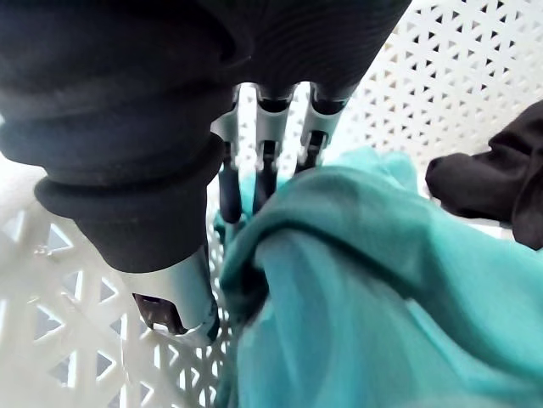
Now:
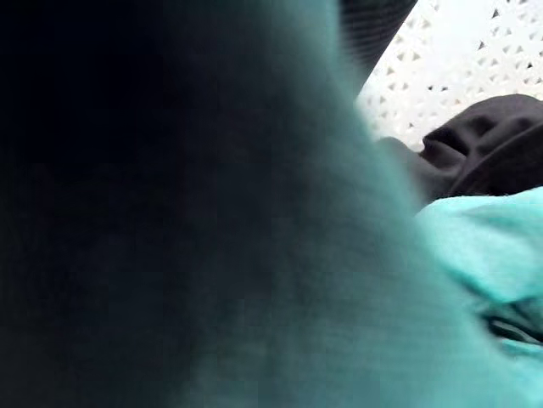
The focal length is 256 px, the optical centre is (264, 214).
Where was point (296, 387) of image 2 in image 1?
out of view
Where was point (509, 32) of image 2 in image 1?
[488, 73]
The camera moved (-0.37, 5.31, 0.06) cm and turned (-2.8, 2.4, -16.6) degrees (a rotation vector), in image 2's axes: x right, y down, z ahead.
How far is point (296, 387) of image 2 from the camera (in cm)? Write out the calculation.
Match in image 1: out of view, so can't triangulate
Depth ≈ 5.3 cm
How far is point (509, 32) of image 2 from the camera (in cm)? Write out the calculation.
Match in image 1: (488, 73)
Lens distortion: too large to triangulate
Depth ≈ 13.0 cm
